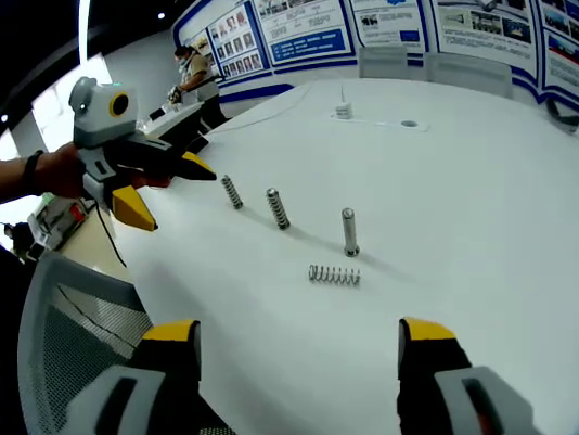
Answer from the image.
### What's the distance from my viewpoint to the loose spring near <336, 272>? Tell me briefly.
228mm.

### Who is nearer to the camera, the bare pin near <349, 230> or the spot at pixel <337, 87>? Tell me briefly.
The closer one is the bare pin near <349, 230>.

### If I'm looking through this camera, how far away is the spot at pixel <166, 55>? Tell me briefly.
3252mm.

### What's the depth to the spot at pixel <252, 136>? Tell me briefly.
I'd estimate 614mm.

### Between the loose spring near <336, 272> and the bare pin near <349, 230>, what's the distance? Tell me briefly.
Around 48mm, point to point.

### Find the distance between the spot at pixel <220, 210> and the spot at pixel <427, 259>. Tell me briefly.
Close to 314mm.

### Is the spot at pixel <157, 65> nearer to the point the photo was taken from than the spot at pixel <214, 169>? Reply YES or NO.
NO

